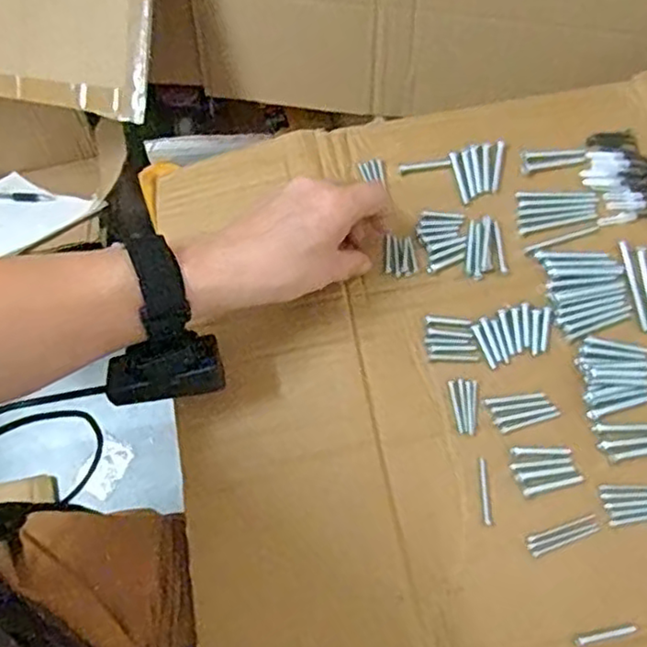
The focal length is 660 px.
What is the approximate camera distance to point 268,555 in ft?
1.418

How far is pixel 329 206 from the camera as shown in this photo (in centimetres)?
40.5

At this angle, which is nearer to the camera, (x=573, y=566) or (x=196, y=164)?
(x=573, y=566)

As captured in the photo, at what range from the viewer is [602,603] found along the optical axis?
0.404 m

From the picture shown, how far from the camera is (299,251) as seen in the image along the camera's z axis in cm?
40.2

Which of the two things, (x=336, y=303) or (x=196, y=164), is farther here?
(x=196, y=164)

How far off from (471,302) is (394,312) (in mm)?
55

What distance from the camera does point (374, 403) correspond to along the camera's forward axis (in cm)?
44.7

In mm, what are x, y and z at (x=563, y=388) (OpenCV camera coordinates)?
(163, 44, 444)

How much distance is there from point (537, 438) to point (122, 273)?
281 mm

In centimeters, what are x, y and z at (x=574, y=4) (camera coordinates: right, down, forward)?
(24.2, -30.7, 61.8)

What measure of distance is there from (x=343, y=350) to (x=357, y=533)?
4.79 inches

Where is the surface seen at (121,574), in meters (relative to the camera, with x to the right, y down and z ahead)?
(-0.131, 0.163, 0.434)

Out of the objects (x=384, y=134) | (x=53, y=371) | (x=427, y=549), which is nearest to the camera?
(x=53, y=371)

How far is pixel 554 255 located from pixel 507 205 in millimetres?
52

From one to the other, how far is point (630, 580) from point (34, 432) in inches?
30.80

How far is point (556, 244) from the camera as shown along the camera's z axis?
47.5 centimetres

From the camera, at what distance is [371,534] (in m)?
0.425

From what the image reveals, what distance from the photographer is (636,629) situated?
39.9 cm

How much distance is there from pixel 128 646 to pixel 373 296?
10.90 inches

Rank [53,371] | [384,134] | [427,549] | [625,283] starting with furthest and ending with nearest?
1. [384,134]
2. [625,283]
3. [427,549]
4. [53,371]

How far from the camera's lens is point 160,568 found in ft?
1.448

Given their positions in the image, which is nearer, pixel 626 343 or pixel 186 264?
pixel 186 264
